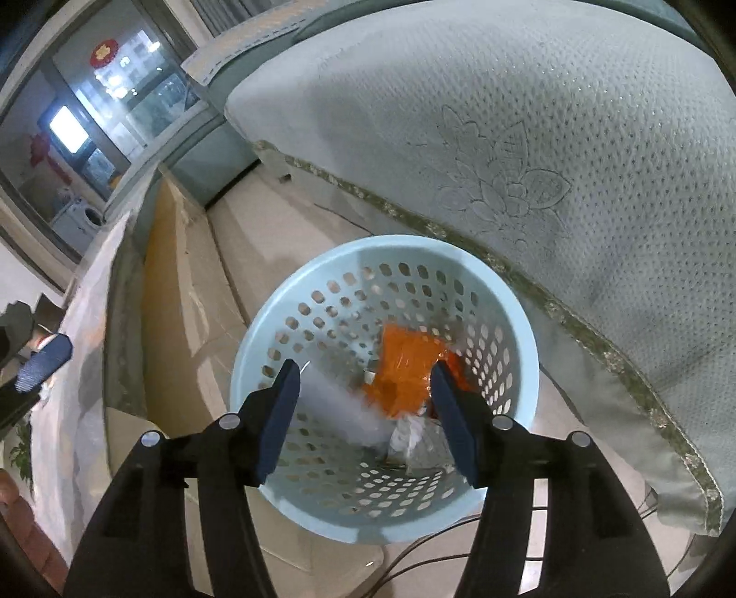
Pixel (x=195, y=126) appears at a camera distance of 33.2 inches.
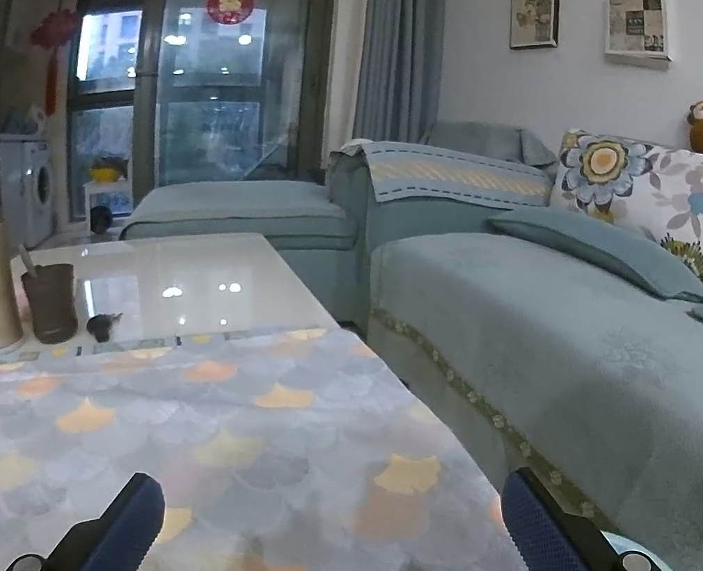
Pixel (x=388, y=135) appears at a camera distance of 93.7 inches.
